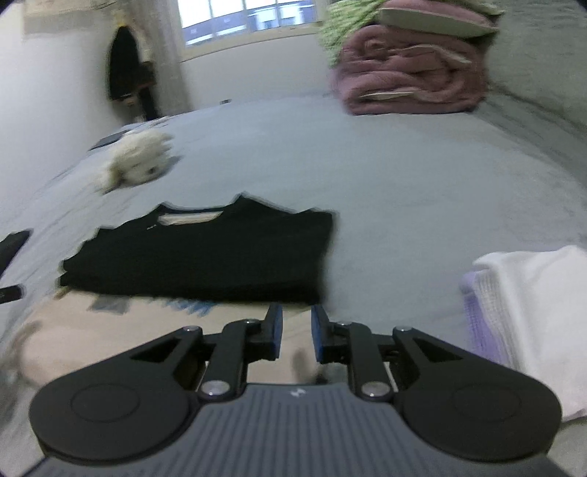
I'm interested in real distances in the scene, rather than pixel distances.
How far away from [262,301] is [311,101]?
1002mm

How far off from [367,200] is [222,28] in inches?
104.51

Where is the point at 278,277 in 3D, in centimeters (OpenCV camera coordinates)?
(-1.5, 3.0, 23.8)

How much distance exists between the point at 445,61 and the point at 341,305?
0.85 meters

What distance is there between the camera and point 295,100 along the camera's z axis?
1.06 m

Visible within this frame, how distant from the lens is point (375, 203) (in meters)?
0.36

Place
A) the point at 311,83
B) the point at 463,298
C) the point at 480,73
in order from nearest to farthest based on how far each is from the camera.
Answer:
the point at 463,298 → the point at 480,73 → the point at 311,83

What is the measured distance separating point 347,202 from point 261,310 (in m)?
0.21

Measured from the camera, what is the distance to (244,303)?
9.43 inches

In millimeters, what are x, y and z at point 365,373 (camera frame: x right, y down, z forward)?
(17, 33, 60)

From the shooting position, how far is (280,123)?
30.37 inches

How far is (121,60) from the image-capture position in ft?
5.42

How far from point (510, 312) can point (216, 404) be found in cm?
19.4

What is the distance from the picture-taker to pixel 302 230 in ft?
1.03

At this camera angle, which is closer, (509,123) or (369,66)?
(509,123)

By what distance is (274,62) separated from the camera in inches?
80.37

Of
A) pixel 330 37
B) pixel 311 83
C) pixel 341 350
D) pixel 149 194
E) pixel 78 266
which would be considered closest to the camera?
pixel 341 350

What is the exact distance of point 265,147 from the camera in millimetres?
604

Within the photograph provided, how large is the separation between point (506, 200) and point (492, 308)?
24.9cm

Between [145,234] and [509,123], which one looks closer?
[145,234]

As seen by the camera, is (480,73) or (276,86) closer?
(480,73)

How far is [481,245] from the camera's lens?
26.0 cm

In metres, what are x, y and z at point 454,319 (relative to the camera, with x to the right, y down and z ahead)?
(0.140, 0.067, 0.203)
